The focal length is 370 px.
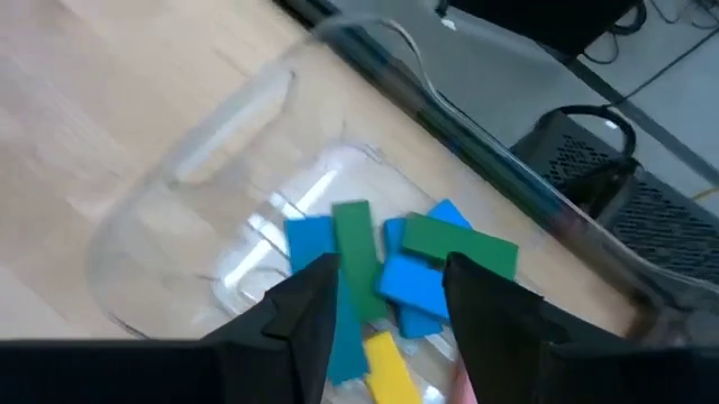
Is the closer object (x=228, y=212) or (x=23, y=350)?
(x=23, y=350)

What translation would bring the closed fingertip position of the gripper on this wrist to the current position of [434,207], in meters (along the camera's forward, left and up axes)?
(0.151, -0.040, 0.016)

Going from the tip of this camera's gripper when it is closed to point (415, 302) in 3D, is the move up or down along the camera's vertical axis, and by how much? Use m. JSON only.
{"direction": "down", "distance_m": 0.038}

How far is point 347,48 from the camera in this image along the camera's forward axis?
27.0 centimetres

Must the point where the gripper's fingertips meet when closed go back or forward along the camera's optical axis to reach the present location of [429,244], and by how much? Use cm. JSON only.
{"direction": "forward", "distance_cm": 10.9}

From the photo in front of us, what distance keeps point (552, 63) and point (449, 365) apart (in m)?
1.436

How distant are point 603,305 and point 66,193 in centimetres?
37.0

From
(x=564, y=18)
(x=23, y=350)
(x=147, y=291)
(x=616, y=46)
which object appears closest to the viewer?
(x=23, y=350)

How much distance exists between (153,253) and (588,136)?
681 millimetres

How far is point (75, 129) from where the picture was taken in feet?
0.784

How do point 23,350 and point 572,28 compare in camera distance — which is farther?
point 572,28

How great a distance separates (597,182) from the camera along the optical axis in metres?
0.274

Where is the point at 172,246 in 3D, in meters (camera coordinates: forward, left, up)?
(0.229, 0.121, -0.027)

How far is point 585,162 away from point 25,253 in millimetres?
715

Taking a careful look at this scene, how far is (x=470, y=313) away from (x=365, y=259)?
14.1 centimetres

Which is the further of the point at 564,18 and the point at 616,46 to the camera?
the point at 616,46

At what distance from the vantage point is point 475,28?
134.3 cm

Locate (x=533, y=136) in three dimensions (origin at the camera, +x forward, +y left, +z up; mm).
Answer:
(668, -313, 123)

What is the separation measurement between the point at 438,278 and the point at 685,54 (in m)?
1.897

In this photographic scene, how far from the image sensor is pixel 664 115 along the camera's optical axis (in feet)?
4.485

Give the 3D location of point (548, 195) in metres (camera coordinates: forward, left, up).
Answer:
(0.252, -0.129, 0.005)

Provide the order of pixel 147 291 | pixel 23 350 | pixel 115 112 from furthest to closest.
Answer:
pixel 115 112 > pixel 147 291 > pixel 23 350

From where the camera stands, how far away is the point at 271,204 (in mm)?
245

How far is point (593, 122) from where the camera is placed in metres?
1.048

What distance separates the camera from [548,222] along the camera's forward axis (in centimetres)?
26.4

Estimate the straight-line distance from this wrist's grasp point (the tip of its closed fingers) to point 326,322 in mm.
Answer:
34

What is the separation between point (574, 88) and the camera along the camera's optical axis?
1338 mm
